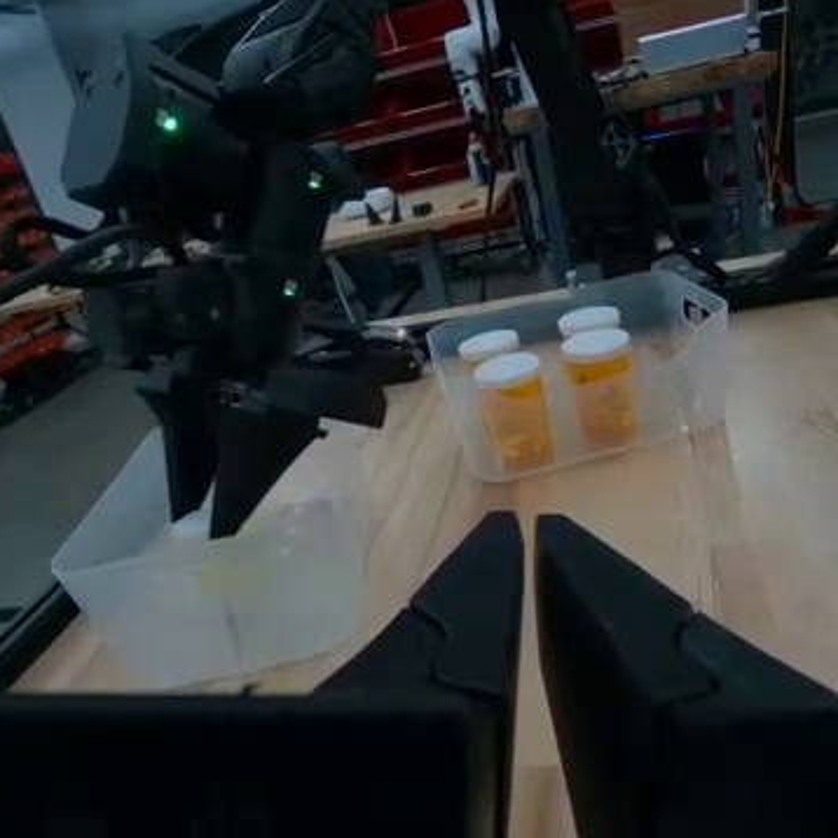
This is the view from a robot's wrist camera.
Operator: Which way must the camera pan, left or right, for the bottle near 595,349 to arrive at the middle of the frame?
Robot: Right
Operator: After a horizontal flip of this photo, the gripper would be on which side of the bottle near 595,349: right or left?
Robot: Right
